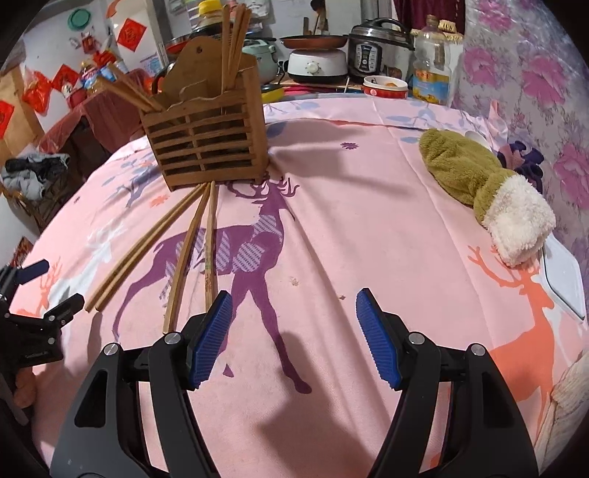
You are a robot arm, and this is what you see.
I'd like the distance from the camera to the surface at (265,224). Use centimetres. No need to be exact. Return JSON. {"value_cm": 21}
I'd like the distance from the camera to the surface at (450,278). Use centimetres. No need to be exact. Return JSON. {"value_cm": 15}
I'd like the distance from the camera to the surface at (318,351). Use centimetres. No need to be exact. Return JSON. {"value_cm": 13}
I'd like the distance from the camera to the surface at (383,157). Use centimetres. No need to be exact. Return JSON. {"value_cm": 28}
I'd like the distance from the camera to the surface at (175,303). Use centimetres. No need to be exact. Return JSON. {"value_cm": 16}
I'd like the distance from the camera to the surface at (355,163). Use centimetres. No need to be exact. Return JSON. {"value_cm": 27}
